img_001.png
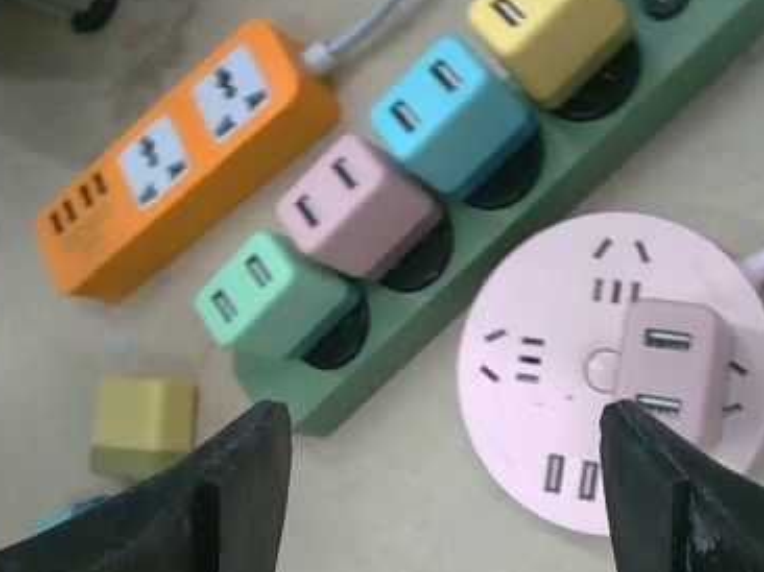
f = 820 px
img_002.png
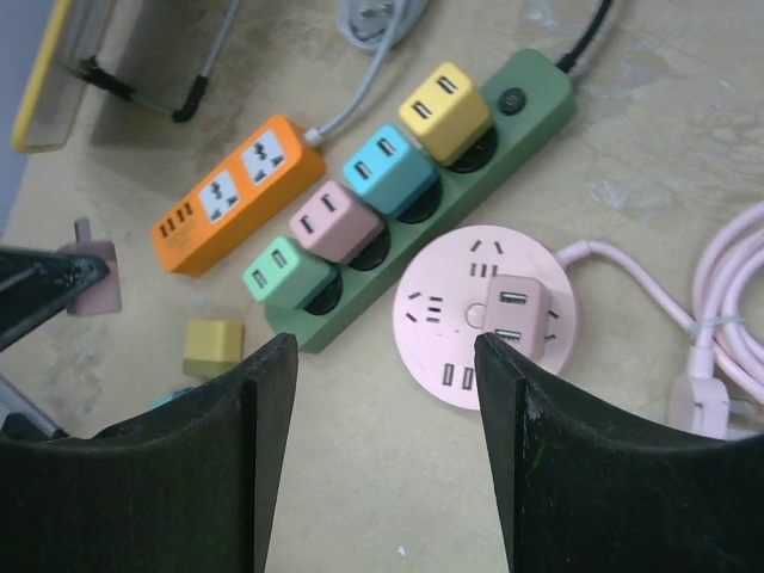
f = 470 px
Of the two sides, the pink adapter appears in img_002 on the right.
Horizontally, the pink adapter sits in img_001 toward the right.
